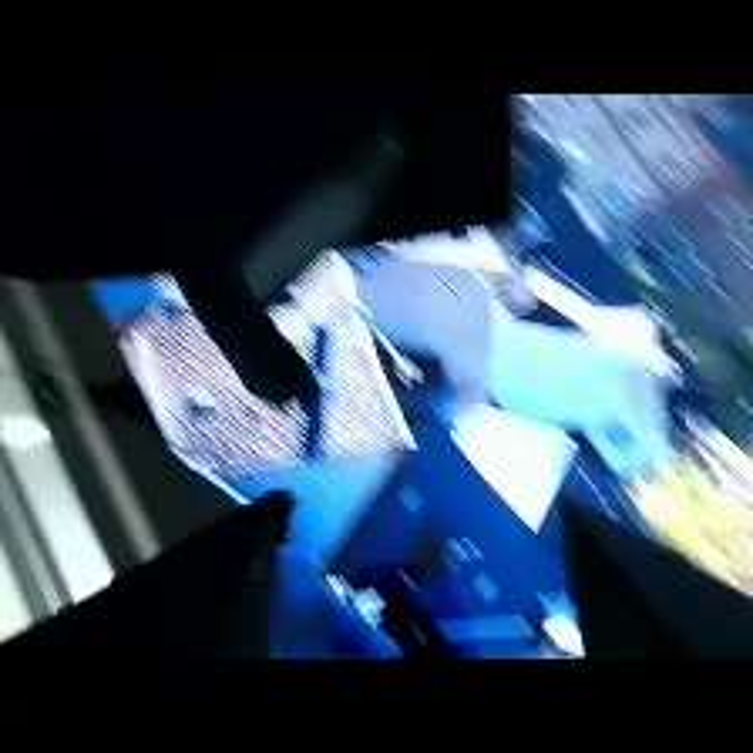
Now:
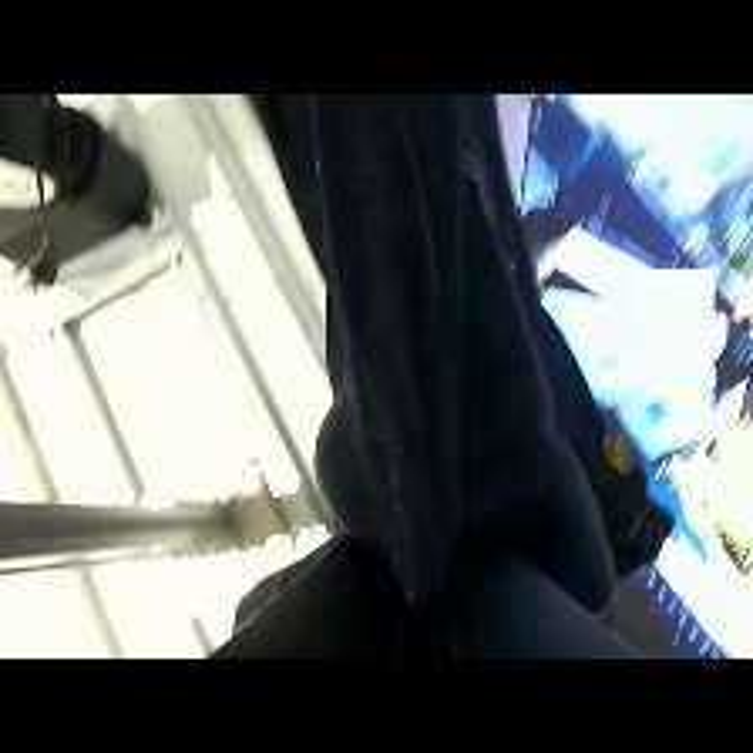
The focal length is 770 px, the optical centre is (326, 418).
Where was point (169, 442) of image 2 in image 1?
out of view
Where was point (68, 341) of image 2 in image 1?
out of view
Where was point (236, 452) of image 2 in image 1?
out of view
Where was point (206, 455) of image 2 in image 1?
out of view
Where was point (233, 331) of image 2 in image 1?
out of view
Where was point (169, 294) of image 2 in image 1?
out of view
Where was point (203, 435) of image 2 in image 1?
out of view
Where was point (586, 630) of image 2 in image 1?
on the gripper
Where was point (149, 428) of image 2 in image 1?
out of view
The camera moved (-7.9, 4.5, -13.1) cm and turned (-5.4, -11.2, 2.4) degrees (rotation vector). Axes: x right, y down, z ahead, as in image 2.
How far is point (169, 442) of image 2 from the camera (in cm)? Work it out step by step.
Match in image 1: out of view, so can't triangulate
Depth ≈ 62.8 cm
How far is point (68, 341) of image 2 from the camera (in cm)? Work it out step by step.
Match in image 1: out of view, so can't triangulate
Depth ≈ 65.9 cm
